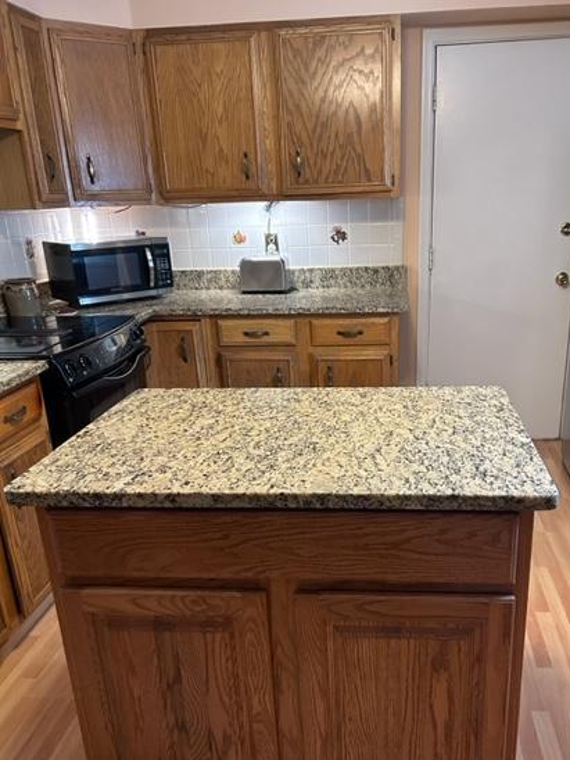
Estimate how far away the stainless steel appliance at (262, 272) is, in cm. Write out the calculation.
Endpoints: (238, 275), (290, 275)
Real size ≈ 27.6 cm
Size in the image = 290 − 238 = 52 px
Focal length ≈ 650 px
Depth = focal length × real size / size in the image = 650 × 27.6 / 52 = 345.0 cm
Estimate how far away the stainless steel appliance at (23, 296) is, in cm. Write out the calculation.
Endpoints: (2, 298), (40, 298)
Real size ≈ 16.8 cm
Size in the image = 40 − 2 = 38 px
Depth = focal length × real size / size in the image = 650 × 16.8 / 38 = 287.4 cm
